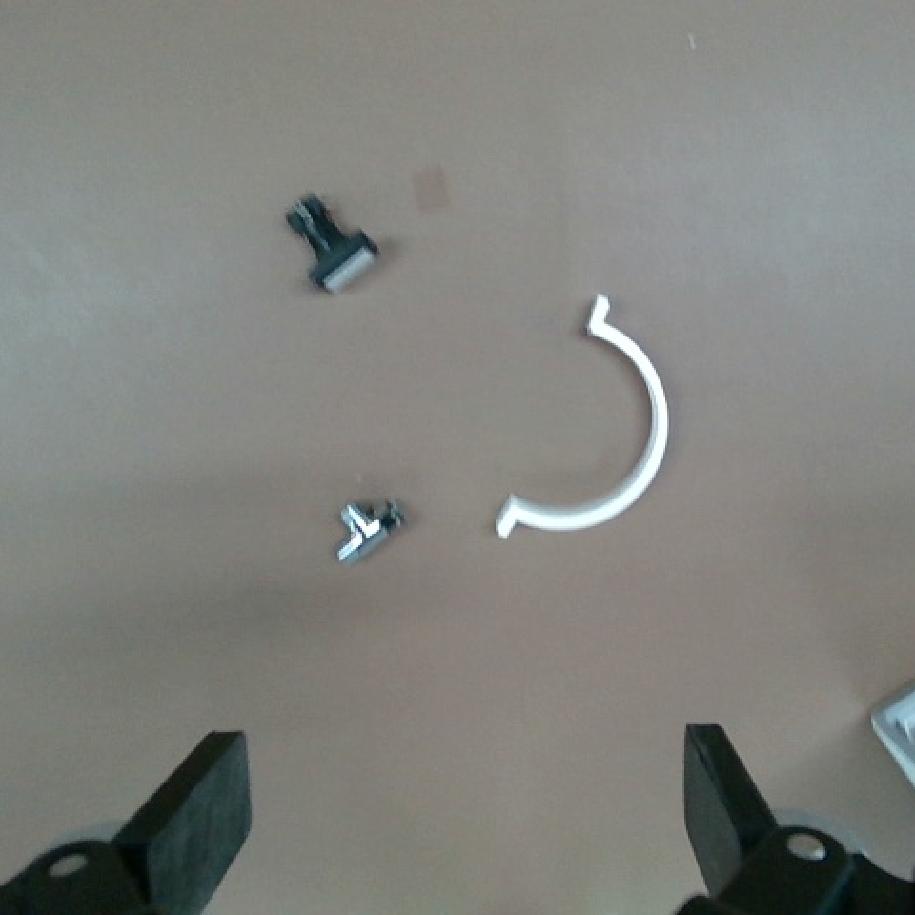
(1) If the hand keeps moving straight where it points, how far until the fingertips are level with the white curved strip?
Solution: Roughly 418 mm ahead of the tips.
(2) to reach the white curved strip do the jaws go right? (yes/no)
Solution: yes
